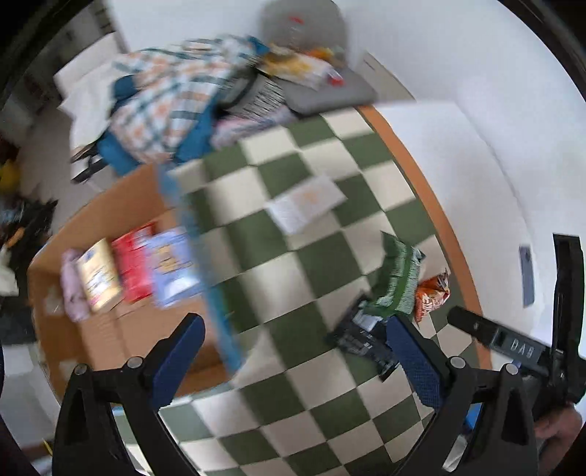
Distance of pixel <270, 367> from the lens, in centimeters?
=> 27.5 centimeters
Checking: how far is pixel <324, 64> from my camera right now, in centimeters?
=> 67.6 centimeters
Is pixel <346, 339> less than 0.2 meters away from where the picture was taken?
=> No
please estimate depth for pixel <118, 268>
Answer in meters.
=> 0.260 meters
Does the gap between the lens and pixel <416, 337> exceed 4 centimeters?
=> Yes
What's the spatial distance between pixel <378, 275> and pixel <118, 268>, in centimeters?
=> 39.1 centimeters
